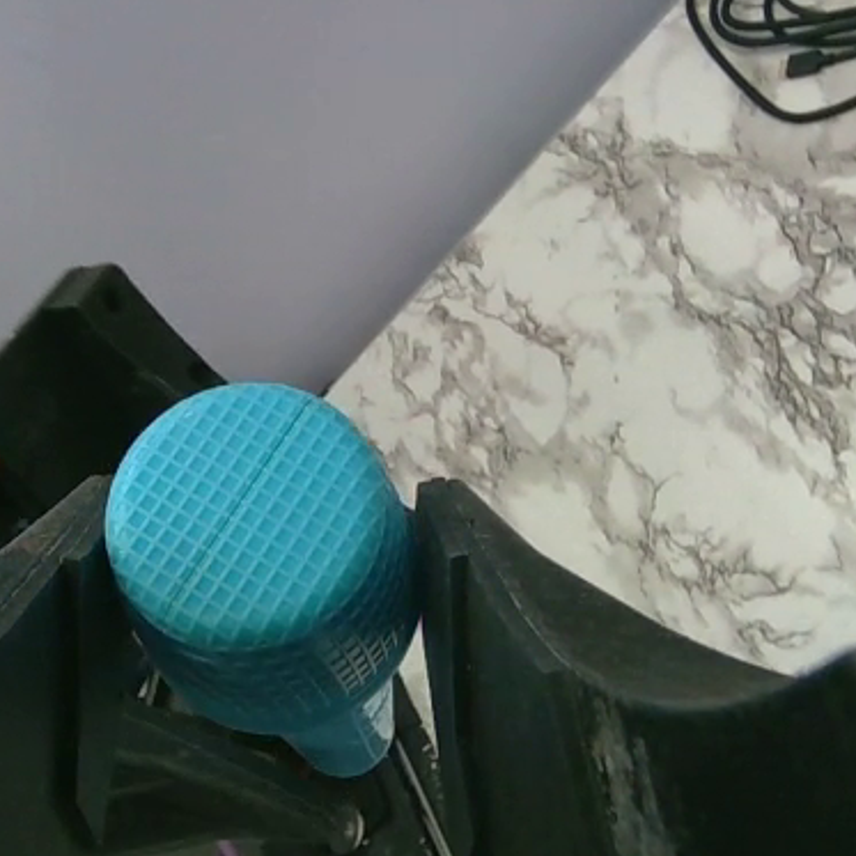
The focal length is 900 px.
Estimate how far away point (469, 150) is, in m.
0.754
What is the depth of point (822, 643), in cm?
42.9
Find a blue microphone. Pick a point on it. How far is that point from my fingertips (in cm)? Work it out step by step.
Where the fingertips would meet: at (281, 496), depth ≈ 14.9 cm
Blue microphone: at (258, 522), depth ≈ 11.0 cm
Forward = object depth − fingertip depth = 11.0 − 14.9 = -3.9 cm
Right of the fingertips ≈ -0.1 cm
Down from the fingertips ≈ -0.2 cm
Total distance = √(forward² + right² + down²) = √((-3.9)² + (-0.1)² + (-0.2)²) = 3.9 cm
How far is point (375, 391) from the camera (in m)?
0.755
